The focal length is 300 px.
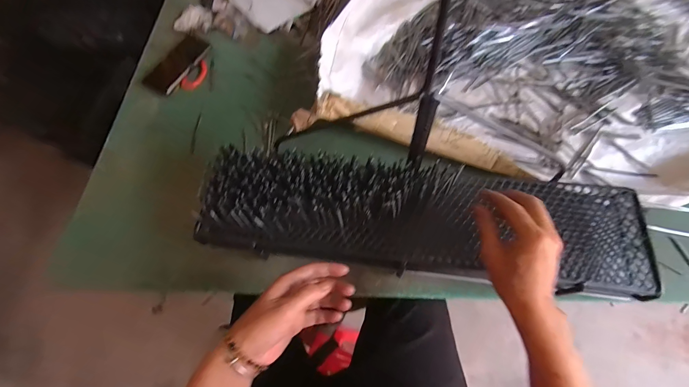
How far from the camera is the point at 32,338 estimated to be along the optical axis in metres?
1.174

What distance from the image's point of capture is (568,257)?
396mm

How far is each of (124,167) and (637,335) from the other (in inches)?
59.65

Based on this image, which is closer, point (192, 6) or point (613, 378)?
point (192, 6)

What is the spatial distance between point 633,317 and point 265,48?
1.359 m

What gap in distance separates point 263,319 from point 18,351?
61.46 inches

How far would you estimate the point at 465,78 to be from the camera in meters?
0.626

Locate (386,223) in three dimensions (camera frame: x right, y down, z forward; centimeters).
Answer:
(5.9, 4.2, 41.7)

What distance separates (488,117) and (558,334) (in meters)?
0.409

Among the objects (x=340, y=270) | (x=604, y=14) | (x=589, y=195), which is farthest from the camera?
(x=604, y=14)

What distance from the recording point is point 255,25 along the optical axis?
69.8 cm

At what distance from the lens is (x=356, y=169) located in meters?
0.409

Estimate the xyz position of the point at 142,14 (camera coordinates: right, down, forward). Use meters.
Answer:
(-0.723, -0.638, 1.081)

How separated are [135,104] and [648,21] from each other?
1081 millimetres

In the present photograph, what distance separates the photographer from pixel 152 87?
0.644 meters

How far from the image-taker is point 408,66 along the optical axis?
2.109 feet

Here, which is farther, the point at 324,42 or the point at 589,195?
the point at 324,42

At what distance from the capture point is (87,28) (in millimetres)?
1003

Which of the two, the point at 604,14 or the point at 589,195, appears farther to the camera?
the point at 604,14

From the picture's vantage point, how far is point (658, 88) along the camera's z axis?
57.2 cm

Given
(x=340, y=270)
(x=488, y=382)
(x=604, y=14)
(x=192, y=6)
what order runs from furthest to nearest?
1. (x=488, y=382)
2. (x=192, y=6)
3. (x=604, y=14)
4. (x=340, y=270)

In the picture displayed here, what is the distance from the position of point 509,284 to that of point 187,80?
724 millimetres

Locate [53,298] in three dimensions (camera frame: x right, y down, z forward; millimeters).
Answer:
(-1115, 404, 1158)
